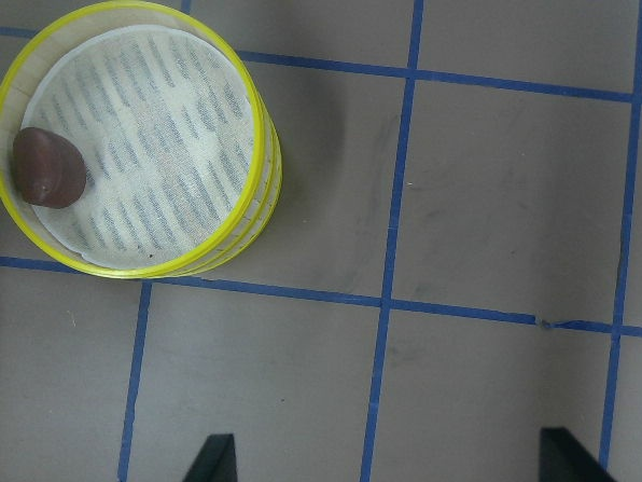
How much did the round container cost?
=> I can't tell its price from the photo.
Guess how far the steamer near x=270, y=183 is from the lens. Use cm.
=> Roughly 46 centimeters.
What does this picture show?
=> A round container with a yellow rim holds a small brown object, with the dark tips of a gripper at the bottom edge of the view.
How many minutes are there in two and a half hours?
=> There are 150 minutes in two and a half hours.
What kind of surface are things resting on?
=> A grey surface with blue grid lines
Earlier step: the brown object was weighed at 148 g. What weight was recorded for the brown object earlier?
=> The recorded weight was 148 g.
